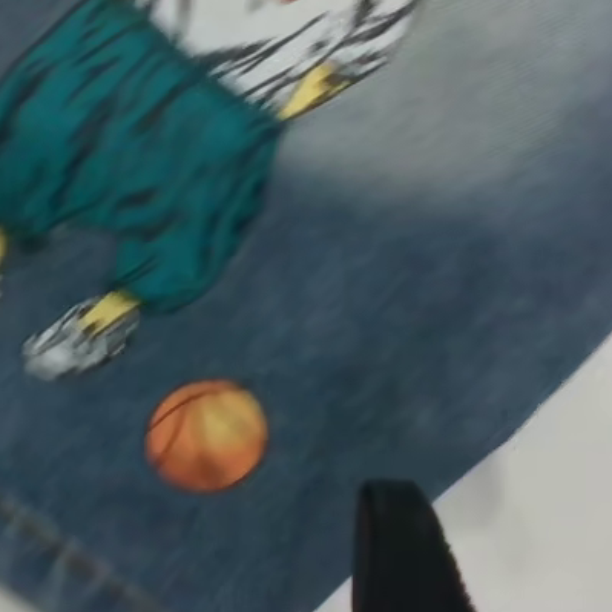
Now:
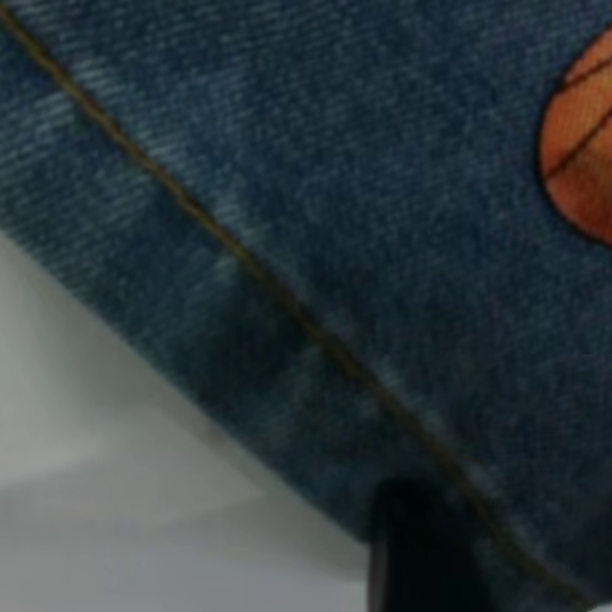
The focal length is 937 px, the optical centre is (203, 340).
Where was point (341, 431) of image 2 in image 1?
[86, 601]
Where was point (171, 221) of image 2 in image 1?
out of view
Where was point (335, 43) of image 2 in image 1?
[48, 426]
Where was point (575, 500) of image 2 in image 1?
out of view
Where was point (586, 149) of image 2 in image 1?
[169, 452]
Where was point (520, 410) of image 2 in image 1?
[173, 576]
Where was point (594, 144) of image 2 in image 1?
[172, 449]
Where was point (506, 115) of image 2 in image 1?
[130, 443]
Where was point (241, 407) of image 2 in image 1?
[35, 597]
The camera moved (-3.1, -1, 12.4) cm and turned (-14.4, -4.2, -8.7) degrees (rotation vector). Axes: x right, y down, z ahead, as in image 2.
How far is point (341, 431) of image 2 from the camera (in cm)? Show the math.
In image 1: (86, 601)
Lens distortion: small
Without the rotation = (86, 601) rotated by (14.4, 4.2, 8.7) degrees = (139, 344)
Disparity in x = 139 - 341 = -202 px
Pixels from centre = 139 - 203 = -64 px
Depth = (focal length × move right - pixels from centre × move ahead) / disparity = (937 × (-3.1) - (-64) × 12.4) / (-202) = (-2904.7 - (-793.6)) / (-202) = -2111.1 / (-202) = 10.5 cm
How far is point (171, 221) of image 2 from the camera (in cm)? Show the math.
In image 1: out of view, so can't triangulate
Estimated depth ≈ 9.8 cm
